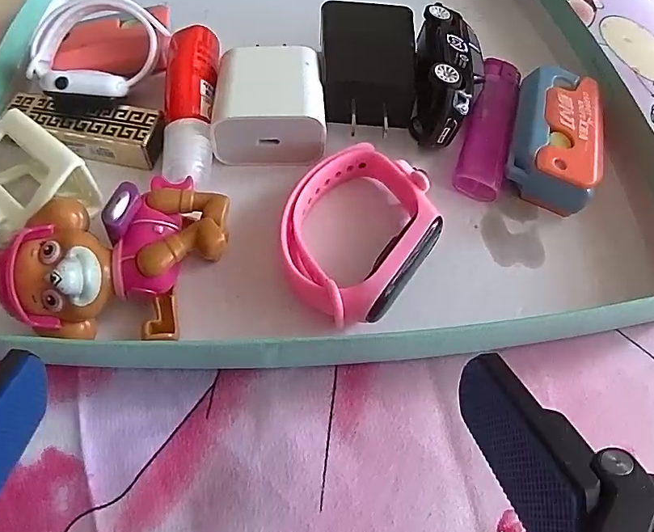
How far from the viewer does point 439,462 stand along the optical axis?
14.3 cm

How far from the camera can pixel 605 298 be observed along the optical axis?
17.1 cm

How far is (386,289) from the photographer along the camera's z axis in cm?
15.1

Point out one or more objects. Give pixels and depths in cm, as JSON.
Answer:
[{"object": "pink watch", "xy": [358, 241], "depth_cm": 17.7}, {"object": "orange case", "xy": [558, 141], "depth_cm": 18.2}, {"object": "tray wall", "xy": [402, 351], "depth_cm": 14.7}]

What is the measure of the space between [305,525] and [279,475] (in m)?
0.017

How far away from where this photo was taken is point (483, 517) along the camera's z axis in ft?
0.443

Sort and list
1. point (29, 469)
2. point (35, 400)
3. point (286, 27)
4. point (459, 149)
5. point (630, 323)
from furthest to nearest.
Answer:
point (286, 27)
point (459, 149)
point (630, 323)
point (29, 469)
point (35, 400)

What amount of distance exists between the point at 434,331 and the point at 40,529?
0.437ft

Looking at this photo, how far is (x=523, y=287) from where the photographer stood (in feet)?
0.564

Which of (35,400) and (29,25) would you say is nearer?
(35,400)

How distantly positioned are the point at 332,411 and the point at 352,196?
0.263ft

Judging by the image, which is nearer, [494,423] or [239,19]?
[494,423]

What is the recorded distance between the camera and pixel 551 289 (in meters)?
0.172

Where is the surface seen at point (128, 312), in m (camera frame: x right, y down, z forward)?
(-0.065, 0.017, 0.156)

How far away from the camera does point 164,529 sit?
127mm

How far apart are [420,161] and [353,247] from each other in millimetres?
50

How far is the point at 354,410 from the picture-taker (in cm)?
15.0

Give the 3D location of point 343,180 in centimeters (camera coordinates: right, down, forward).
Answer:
(0.7, -3.2, 18.7)
